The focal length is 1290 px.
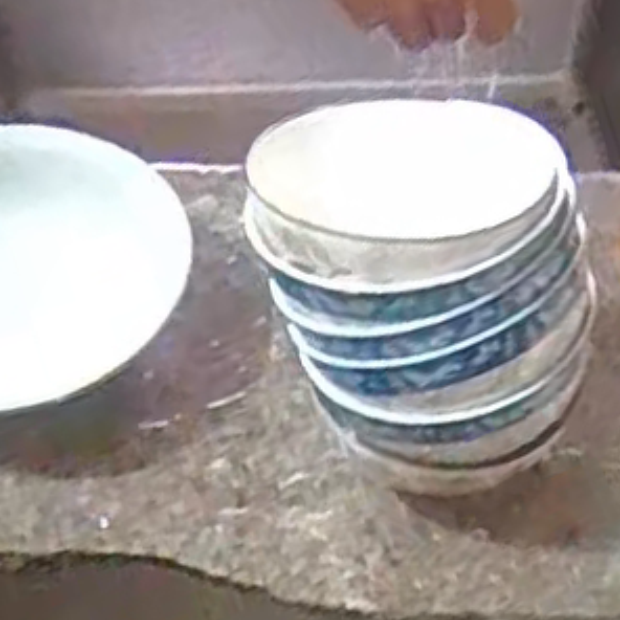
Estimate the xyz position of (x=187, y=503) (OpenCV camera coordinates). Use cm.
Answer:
(-5.2, 8.3, 55.6)

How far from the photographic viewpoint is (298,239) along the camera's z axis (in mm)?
450

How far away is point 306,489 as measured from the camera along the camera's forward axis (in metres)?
0.566

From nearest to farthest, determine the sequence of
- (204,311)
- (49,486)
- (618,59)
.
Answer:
(49,486) → (204,311) → (618,59)

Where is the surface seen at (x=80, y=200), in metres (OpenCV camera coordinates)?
(-0.111, -0.053, 0.651)

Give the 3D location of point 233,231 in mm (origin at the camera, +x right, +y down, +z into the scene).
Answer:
(-38, -40, 665)

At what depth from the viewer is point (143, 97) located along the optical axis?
111.6 centimetres

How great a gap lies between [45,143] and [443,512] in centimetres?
26.5

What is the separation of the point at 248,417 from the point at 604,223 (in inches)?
9.06

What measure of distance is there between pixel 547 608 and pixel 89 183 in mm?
303

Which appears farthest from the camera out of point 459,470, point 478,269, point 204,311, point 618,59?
point 618,59

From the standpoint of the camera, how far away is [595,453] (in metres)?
0.580

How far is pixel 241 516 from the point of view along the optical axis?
55.5 centimetres

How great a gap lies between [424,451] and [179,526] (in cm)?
11.9

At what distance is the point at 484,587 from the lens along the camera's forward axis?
0.535 meters

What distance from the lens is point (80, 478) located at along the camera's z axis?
0.567 metres

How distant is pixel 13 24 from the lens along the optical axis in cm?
107.6

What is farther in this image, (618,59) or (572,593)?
(618,59)

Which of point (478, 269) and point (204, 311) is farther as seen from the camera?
point (204, 311)

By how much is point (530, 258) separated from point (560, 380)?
58 millimetres

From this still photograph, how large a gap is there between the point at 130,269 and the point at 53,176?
0.057 metres

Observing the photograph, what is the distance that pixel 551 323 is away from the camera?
18.47 inches

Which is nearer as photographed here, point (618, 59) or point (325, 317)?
point (325, 317)
